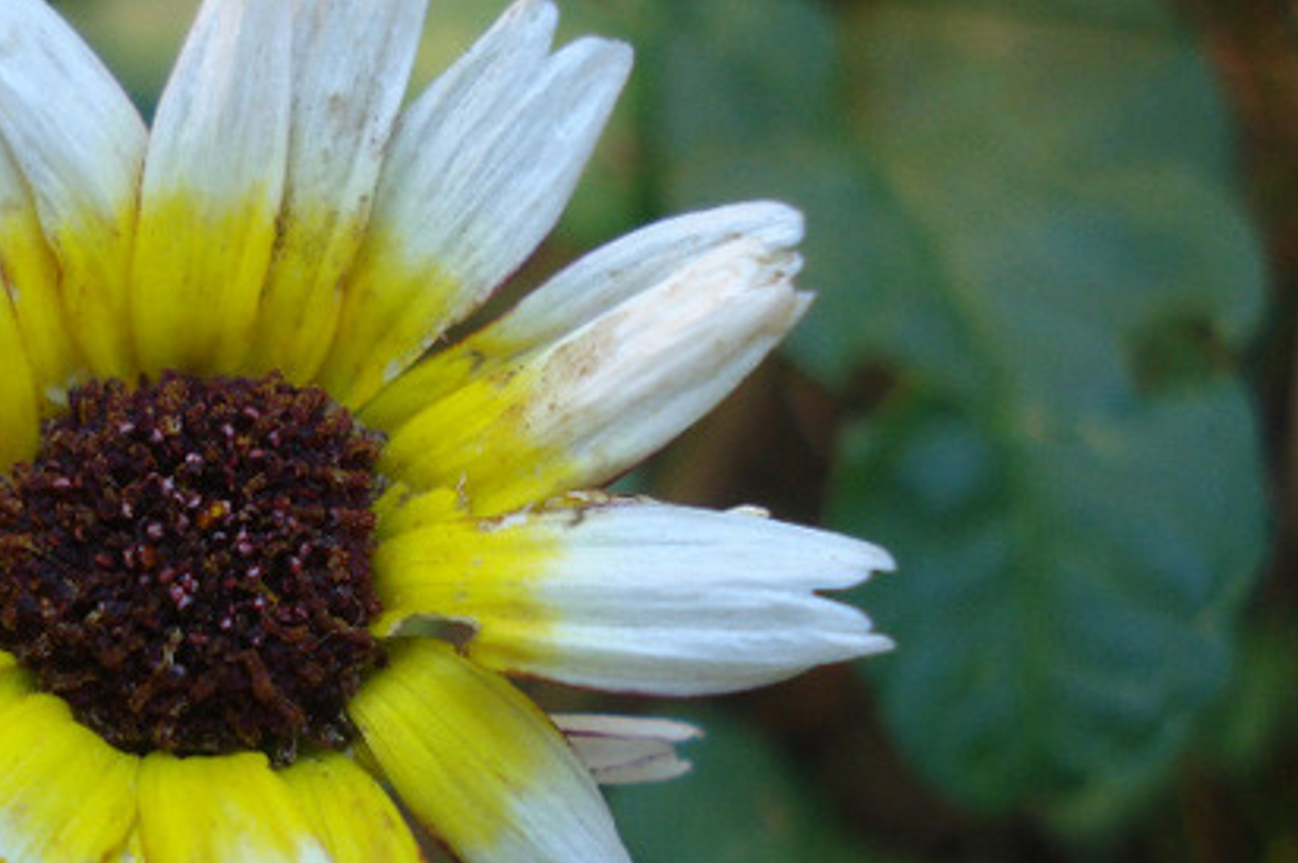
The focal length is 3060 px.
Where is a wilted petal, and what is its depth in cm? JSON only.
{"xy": [634, 596], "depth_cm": 10.5}
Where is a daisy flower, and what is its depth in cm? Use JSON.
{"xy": [193, 552], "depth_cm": 11.6}
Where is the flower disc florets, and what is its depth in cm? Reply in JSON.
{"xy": [190, 562], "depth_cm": 11.6}
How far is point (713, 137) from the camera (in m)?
0.176
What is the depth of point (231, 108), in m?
0.112
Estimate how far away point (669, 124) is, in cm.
17.6
